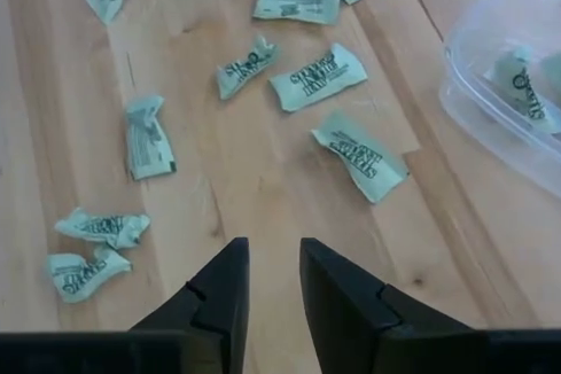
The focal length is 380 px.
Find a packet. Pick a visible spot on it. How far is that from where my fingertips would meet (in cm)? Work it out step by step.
Where the fingertips would meet: at (282, 258), depth: about 10.9 cm
Packet: at (303, 86), depth: about 24.7 cm
Ahead = object depth - fingertip depth = 24.7 - 10.9 = 13.8 cm
Right of the fingertips: about 2.7 cm
Down from the fingertips: about -9.0 cm
Straight-line distance = sqrt(ahead^2 + right^2 + down^2) = sqrt(13.8^2 + 2.7^2 + (-9.0)^2) = 16.7 cm
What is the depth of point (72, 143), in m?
0.27
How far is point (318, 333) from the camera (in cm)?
9.0
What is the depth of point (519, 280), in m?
0.20
